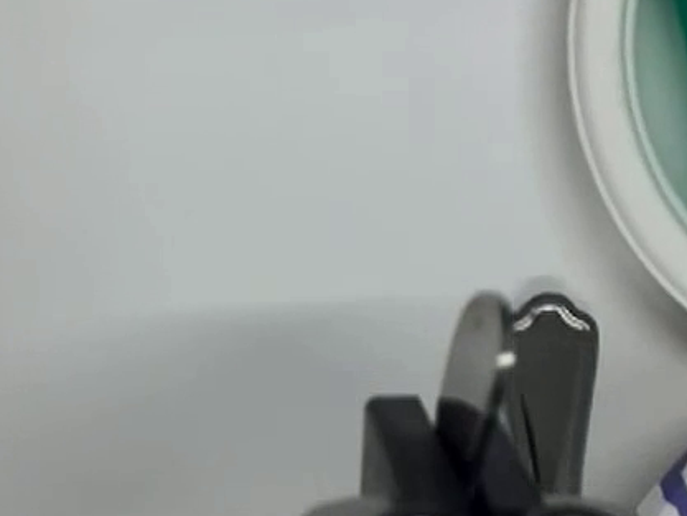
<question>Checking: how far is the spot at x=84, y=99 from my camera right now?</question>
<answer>~27 cm</answer>
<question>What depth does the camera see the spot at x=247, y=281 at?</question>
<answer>~27 cm</answer>
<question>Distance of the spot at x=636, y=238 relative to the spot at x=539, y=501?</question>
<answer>~14 cm</answer>
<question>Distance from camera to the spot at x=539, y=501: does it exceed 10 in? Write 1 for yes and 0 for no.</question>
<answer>0</answer>
